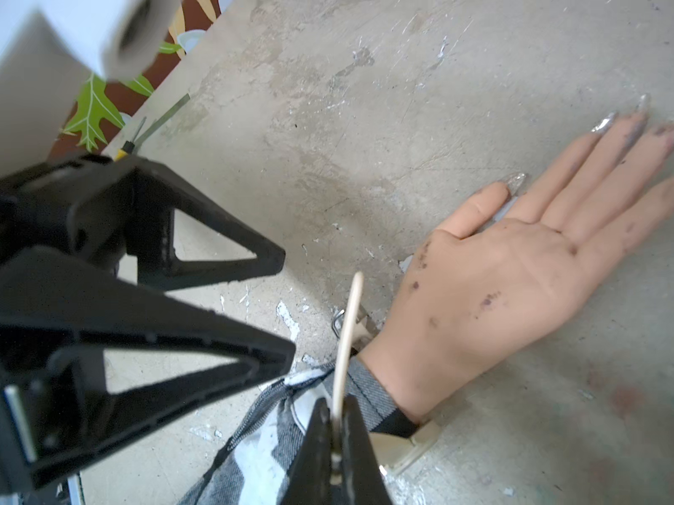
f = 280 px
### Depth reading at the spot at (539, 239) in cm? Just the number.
14.7

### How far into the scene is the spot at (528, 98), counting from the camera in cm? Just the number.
21.7

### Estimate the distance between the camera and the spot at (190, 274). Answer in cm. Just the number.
15.7

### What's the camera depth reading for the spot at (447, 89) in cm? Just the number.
24.8

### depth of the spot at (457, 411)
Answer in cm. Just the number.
16.4

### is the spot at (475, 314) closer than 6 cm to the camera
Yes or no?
no

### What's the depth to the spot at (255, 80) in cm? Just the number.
36.9

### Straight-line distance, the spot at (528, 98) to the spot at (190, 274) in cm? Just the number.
26.3

